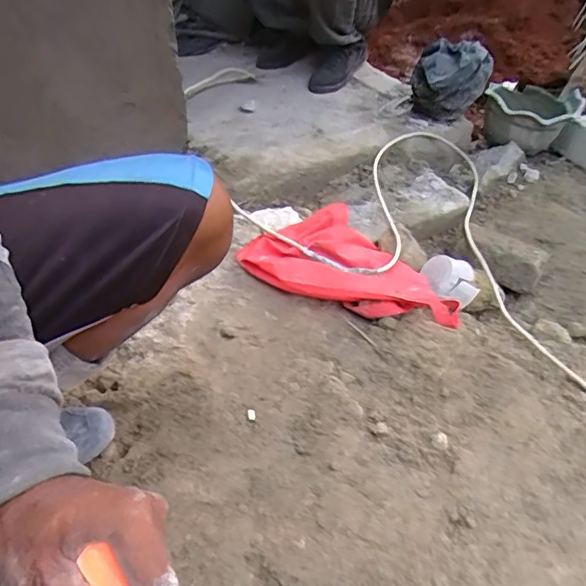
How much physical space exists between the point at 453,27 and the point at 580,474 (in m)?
1.90

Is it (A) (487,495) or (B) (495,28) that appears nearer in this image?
(A) (487,495)

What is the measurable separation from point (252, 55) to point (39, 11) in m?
1.18

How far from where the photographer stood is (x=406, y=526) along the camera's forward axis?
67.8 centimetres

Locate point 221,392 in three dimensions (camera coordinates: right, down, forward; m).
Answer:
(-0.112, 0.155, 0.816)

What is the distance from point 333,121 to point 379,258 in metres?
0.59

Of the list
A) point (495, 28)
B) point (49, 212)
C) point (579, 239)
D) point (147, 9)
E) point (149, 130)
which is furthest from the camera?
point (495, 28)

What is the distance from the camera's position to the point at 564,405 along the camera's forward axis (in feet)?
2.84

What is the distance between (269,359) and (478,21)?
5.829ft

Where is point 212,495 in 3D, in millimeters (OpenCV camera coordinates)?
(-106, 266, 692)

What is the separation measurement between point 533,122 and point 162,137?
96.0 cm

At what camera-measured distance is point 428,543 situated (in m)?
0.66

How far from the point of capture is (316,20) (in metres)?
1.50

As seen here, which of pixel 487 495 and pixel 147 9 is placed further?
pixel 147 9

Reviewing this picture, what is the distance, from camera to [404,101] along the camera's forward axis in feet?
4.83

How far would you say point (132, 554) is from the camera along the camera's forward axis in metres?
0.28

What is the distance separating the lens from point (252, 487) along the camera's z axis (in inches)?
27.73

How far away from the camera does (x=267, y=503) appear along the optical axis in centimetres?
69.2

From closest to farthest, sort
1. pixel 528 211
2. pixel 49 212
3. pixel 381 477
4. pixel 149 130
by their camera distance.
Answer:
pixel 49 212 < pixel 381 477 < pixel 149 130 < pixel 528 211

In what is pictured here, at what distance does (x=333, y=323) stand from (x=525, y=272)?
43.7 cm

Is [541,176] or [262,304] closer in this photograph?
[262,304]

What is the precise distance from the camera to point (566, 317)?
3.504 ft

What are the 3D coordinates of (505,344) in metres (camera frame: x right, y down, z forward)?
(0.391, 0.094, 0.971)
